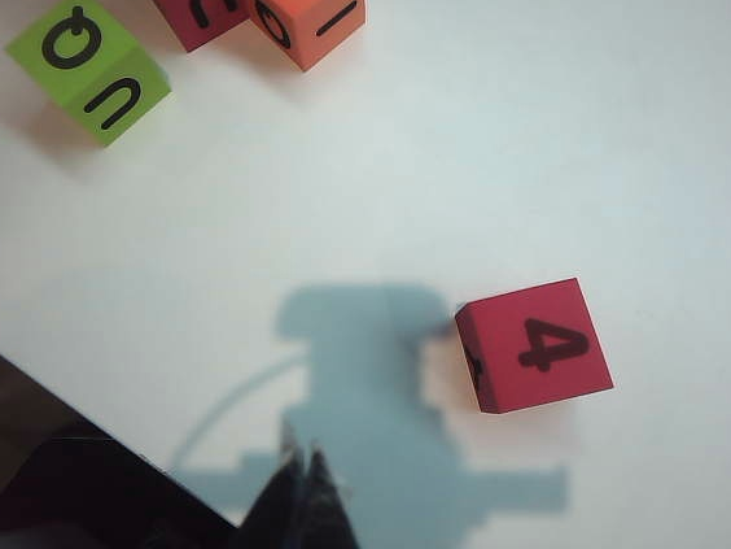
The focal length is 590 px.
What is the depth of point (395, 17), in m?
0.363
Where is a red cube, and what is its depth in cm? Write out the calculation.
Location: (529, 340)
Edges: (519, 290), (546, 403)
Apparent size = sqrt((546 - 519)**2 + (403 - 290)**2) = 116 px
True size ~ 4.9 cm
Depth = focal length * true size / apparent size = 590 * 4.9 / 116 = 24.9 cm
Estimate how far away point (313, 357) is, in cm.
31.0
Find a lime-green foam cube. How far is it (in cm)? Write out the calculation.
Location: (81, 55)
Edges: (55, 100), (127, 31)
Apparent size = sqrt((127 - 55)**2 + (100 - 31)**2) = 100 px
True size ~ 5.1 cm
Depth = focal length * true size / apparent size = 590 * 5.1 / 100 = 30.1 cm
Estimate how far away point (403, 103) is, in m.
0.348
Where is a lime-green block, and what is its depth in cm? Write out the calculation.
Location: (128, 88)
Edges: (84, 125), (156, 63)
Apparent size = sqrt((156 - 84)**2 + (125 - 63)**2) = 95 px
True size ~ 5.1 cm
Depth = focal length * true size / apparent size = 590 * 5.1 / 95 = 31.7 cm
